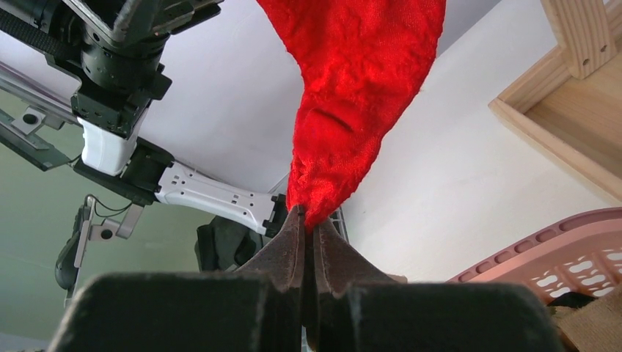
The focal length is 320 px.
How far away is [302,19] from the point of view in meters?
0.126

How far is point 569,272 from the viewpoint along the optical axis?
21.0 centimetres

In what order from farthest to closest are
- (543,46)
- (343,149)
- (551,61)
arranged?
(543,46)
(551,61)
(343,149)

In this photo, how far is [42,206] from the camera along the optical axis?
43.70 inches

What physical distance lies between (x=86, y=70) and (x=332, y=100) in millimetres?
253

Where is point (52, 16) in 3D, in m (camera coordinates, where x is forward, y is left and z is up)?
(0.227, 0.190, 0.116)

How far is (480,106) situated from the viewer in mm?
511

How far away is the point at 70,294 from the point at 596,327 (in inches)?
27.72

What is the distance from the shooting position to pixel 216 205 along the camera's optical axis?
1.735 feet

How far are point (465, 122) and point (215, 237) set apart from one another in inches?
27.46

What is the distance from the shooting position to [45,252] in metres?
1.243

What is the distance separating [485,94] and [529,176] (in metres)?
0.180

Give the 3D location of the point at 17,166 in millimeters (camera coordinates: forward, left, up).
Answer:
(996, 943, 32)

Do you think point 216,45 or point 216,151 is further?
point 216,151

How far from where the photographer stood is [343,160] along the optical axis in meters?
0.124

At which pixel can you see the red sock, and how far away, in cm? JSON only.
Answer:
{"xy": [359, 96], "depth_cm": 12.3}

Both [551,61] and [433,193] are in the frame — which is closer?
[551,61]

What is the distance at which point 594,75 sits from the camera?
393 mm
